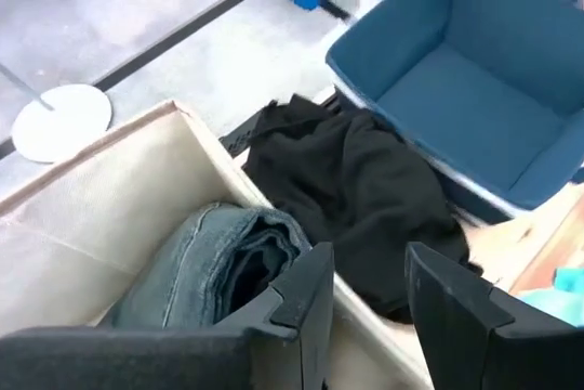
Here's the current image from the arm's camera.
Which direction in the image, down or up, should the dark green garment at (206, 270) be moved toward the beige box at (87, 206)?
Up.
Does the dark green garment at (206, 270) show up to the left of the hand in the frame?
Yep.
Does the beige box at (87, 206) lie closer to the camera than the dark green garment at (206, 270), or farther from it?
Farther.
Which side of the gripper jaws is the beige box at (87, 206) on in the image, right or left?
Left.
